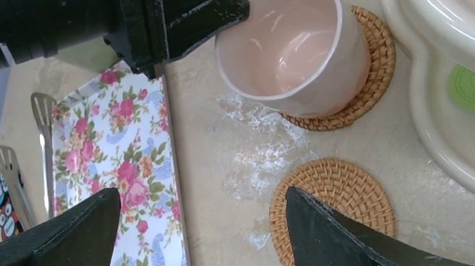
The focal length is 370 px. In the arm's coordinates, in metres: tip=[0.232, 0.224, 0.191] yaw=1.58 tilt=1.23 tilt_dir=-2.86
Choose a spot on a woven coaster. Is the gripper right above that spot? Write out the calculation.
Woven coaster: at (346, 188)
Going straight down, the gripper lands at: (341, 221)
Gap right in the picture ≈ 0.008 m
Gap up in the picture ≈ 0.025 m
Picture right, in the arm's axes = (cos(yaw), sin(yaw)) = (cos(1.58), sin(1.58)) = (-0.009, 1.000)
Picture up, in the arm's axes = (-sin(yaw), cos(yaw)) = (-1.000, -0.009)
Move = gap right × picture right + gap up × picture up = 0.008 × (-0.009, 1.000) + 0.025 × (-1.000, -0.009) = (-0.025, 0.008) m
New position = tip + move = (0.232, 0.224) + (-0.025, 0.008) = (0.207, 0.232) m
Distance to move = √((-0.025)² + 0.008²) = 0.026 m
Lined up (within 0.02 m)? 0.026 ≥ 0.02, so no
